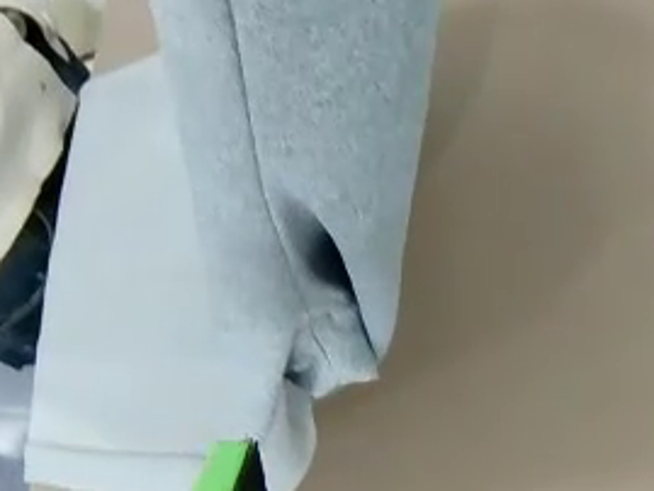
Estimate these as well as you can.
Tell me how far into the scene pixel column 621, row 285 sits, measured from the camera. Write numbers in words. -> four hundred sixteen millimetres
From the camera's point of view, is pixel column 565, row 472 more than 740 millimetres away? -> no
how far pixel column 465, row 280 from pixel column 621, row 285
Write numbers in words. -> eighty-one millimetres
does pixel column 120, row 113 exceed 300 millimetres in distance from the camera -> yes
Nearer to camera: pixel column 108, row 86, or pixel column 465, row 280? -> pixel column 465, row 280
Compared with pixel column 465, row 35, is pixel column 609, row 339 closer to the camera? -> yes
